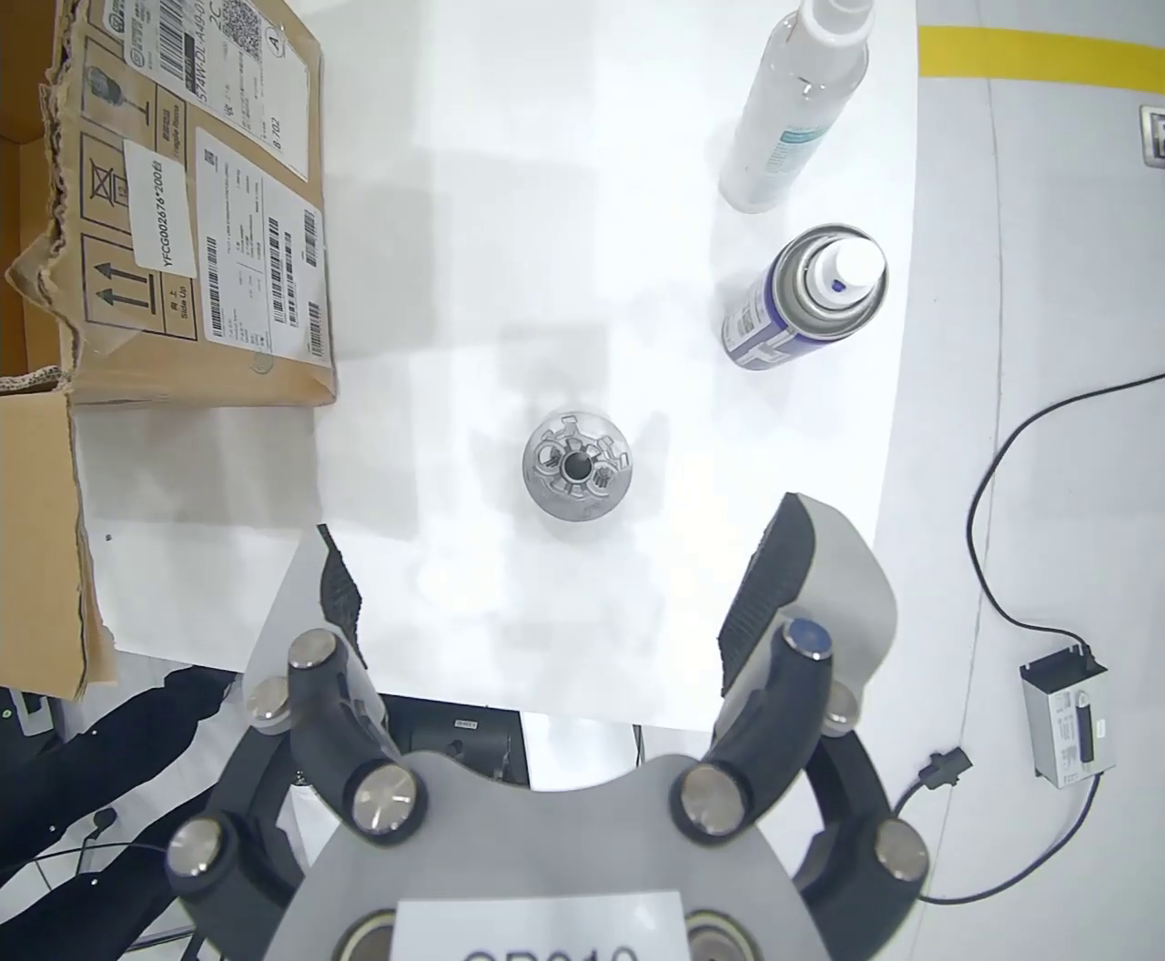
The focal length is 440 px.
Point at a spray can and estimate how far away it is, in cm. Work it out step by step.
Pixel: (805, 296)
Edges: (767, 270), (846, 338)
Span in pixels = √((846 - 767)² + (338 - 270)²) = 104 px
Actual span ≈ 4.2 cm
Depth = focal length · actual span / span in pixels = 440 · 4.2 / 104 = 17.8 cm
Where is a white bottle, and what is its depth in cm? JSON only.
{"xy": [792, 110], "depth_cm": 16.0}
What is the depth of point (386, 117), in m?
0.27
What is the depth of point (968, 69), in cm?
64.8
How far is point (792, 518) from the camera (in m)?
0.10
